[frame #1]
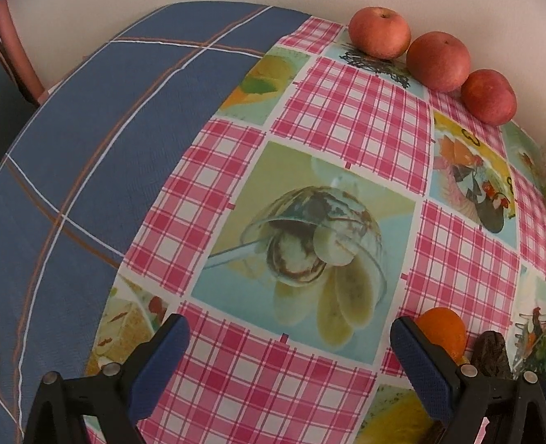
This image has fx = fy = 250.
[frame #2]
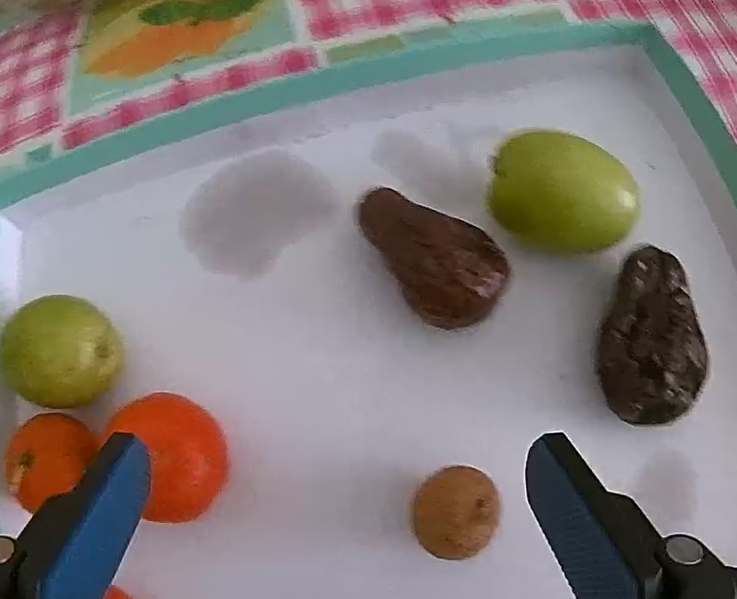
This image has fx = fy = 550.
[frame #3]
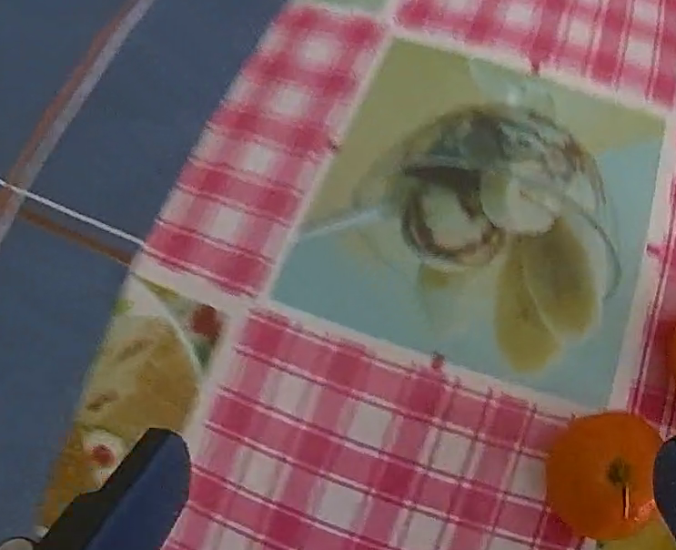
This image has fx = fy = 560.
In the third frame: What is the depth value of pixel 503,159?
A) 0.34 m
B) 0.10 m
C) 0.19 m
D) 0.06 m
C)
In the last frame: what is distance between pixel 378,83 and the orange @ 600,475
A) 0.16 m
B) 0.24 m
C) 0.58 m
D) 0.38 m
A)
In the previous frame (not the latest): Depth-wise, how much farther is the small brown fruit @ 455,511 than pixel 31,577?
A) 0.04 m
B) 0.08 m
B)
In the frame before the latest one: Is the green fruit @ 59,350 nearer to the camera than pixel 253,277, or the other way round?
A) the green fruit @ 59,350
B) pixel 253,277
A)
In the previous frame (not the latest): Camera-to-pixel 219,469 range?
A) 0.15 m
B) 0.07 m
A)
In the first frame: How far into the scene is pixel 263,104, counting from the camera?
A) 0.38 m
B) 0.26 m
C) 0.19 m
C)
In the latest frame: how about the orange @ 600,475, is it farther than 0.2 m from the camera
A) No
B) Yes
A)
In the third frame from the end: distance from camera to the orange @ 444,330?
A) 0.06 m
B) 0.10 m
B)
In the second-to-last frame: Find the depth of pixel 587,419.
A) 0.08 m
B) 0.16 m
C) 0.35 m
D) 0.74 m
B)
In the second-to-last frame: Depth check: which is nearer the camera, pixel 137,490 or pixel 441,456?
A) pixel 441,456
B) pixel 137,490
B)
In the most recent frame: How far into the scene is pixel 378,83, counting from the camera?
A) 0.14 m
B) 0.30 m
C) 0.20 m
C)
